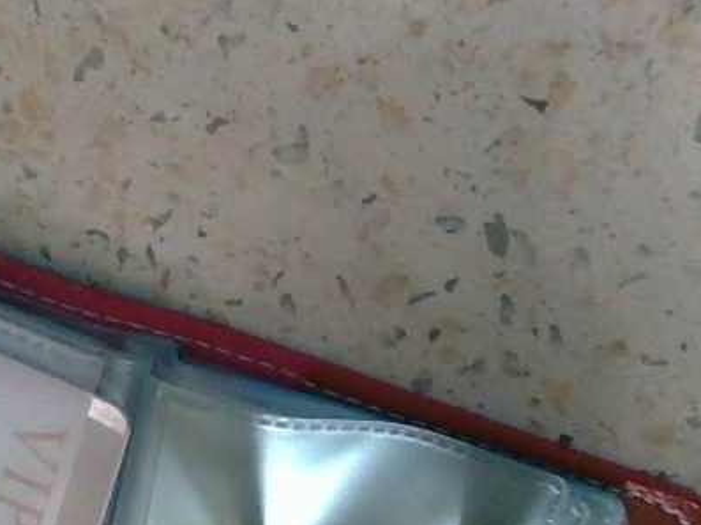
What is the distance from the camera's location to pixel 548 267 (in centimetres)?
8.6

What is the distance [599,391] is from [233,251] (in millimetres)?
50

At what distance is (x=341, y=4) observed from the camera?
82 mm

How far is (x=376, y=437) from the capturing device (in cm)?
8.7

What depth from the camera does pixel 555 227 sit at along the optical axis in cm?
8.5

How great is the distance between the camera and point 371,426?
8.7 cm

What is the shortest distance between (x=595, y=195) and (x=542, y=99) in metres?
0.013

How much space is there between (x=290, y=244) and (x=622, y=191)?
1.61 inches

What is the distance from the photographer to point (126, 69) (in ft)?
0.283

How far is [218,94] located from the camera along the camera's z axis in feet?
0.281

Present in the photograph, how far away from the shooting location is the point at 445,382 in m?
0.090

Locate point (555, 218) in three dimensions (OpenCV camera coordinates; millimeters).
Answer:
(25, -5, 84)

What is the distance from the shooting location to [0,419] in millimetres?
82

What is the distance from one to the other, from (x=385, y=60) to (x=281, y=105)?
0.044 ft

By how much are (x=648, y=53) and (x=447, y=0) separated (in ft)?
0.077

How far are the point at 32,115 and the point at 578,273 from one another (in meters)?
0.071

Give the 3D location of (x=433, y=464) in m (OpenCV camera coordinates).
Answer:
(0.011, 0.026, 0.087)

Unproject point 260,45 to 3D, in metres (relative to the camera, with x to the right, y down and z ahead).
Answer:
(-0.011, -0.026, 0.084)
